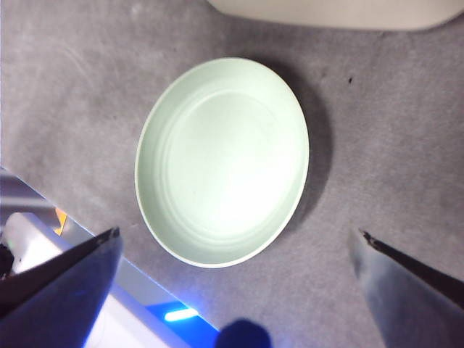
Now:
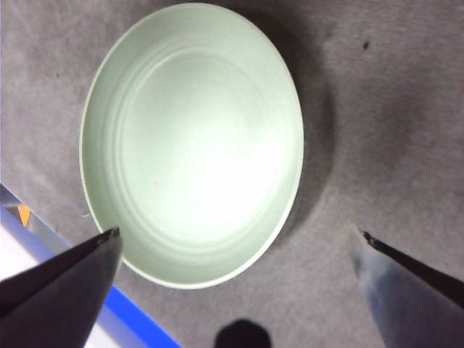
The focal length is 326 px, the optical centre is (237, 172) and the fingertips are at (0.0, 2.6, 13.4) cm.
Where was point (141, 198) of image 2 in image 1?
[182, 205]
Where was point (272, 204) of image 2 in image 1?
[288, 196]
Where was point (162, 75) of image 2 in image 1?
[201, 111]
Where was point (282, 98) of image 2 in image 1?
[292, 119]
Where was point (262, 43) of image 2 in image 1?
[277, 82]
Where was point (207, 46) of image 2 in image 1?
[235, 88]
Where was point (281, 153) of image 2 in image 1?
[292, 158]
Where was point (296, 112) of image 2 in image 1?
[303, 128]
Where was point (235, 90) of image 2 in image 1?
[256, 117]
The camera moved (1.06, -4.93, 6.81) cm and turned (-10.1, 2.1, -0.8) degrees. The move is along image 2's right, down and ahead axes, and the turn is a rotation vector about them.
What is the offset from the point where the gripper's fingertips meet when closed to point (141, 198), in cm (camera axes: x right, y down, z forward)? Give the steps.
Same point in image 1: (182, 205)
Lens distortion: small
Corrected for the turn = (182, 205) rotated by (10.1, -2.1, 0.8) degrees = (170, 147)
Disparity in y = 147 − 198 = -51 px
Pixels from centre = 147 − 172 = -25 px
Depth = (focal length × move down − pixels from centre × move ahead) ÷ disparity = (326 × (-4.93) − (-25) × 6.81) ÷ (-51) = (-1607.18 − (-170.25)) ÷ (-51) = -1436.93 ÷ (-51) = 28.2 cm
Right of the camera = (x − centre x) × depth ÷ focal length = (141 − 237) × 28.2 ÷ 326 = -8.3 cm
Down from the camera = (y − centre y) × depth ÷ focal length = (198 − 172) × 28.2 ÷ 326 = 2.2 cm
Offset = (right, down, depth) − fingertips = (-8.3, 2.2, 28.2) − (0.0, 2.6, 13.4) = (-8.3, -0.4, 14.8) cm
Between the fingers? no
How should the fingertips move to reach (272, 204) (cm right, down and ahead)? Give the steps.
Same point in image 1: (288, 196)
Lens distortion: small
Corrected for the turn = (288, 196) rotated by (10.1, -2.1, 0.8) degrees = (276, 139)
Disparity in y = 139 − 204 = -65 px
Pixels from centre = 139 − 172 = -33 px
Depth = (focal length × move down − pixels from centre × move ahead) ÷ disparity = (326 × (-4.93) − (-33) × 6.81) ÷ (-65) = (-1607.18 − (-224.73)) ÷ (-65) = -1382.45 ÷ (-65) = 21.3 cm
Right of the camera = (x − centre x) × depth ÷ focal length = (272 − 237) × 21.3 ÷ 326 = 2.3 cm
Down from the camera = (y − centre y) × depth ÷ focal length = (204 − 172) × 21.3 ÷ 326 = 2.1 cm
Offset = (right, down, depth) − fingertips = (2.3, 2.1, 21.3) − (0.0, 2.6, 13.4) = (2.3, -0.5, 7.9) cm
Between the fingers? no
